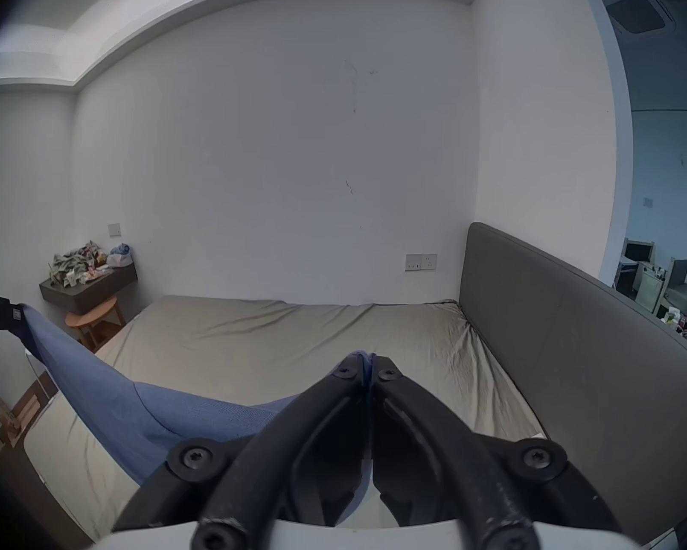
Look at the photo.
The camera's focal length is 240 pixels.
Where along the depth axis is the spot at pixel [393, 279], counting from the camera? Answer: That's 1.361 m.
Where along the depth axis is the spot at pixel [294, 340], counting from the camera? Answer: 1.114 m from the camera.
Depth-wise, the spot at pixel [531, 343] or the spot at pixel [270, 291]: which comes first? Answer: the spot at pixel [531, 343]
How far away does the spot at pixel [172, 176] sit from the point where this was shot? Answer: It's 1.172 m away.
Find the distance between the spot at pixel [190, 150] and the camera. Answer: It's about 1.115 m away.
